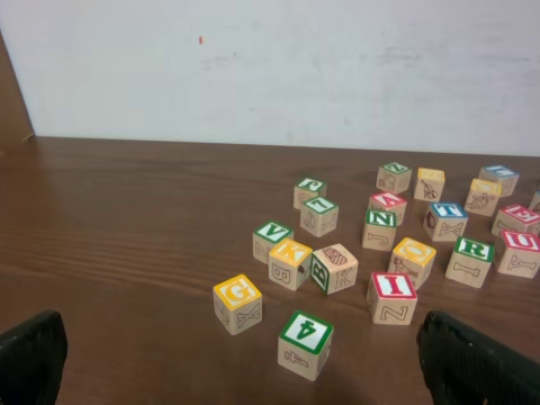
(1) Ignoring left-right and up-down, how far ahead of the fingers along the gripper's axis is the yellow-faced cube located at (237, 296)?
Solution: approx. 156 millimetres
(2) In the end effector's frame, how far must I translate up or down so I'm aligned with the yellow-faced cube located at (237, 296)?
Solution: down by 121 millimetres
